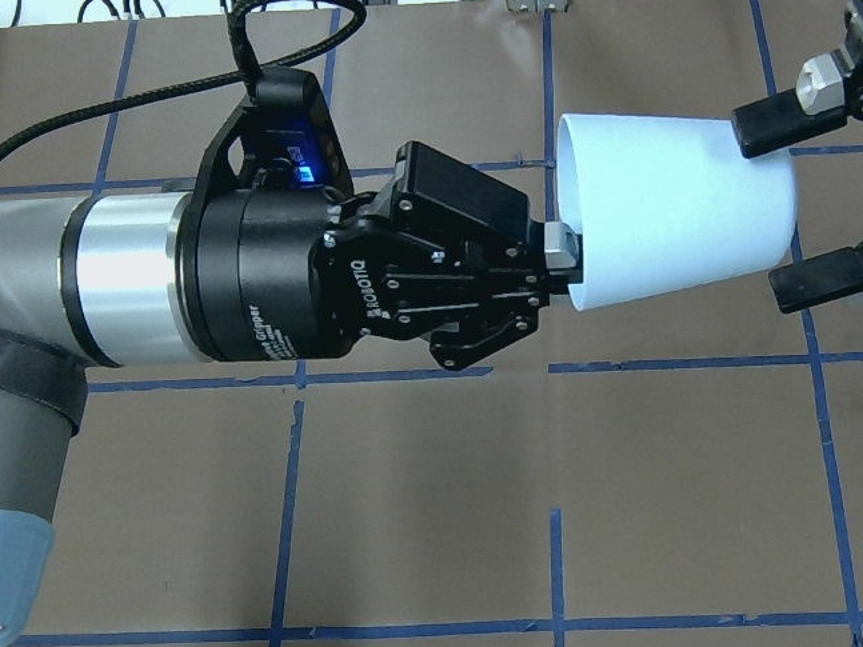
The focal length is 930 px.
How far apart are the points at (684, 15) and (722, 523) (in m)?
0.591
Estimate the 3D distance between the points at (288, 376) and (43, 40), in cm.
55.9
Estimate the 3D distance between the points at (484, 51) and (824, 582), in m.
0.671
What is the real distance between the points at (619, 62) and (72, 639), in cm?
79.4
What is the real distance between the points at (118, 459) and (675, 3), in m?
0.770
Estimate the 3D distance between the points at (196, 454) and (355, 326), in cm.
51.0
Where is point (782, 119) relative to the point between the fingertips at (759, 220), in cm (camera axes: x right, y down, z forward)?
-0.3, -2.8, -4.7
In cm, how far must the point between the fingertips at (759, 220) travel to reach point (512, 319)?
11.5
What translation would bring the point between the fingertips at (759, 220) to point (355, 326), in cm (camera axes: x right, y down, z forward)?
-17.2, 4.0, 4.4
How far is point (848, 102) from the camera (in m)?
0.324
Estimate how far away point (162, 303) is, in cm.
38.0
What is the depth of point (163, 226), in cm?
37.9
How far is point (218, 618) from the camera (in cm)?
80.2
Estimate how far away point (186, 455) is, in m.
0.867
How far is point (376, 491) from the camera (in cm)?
84.2
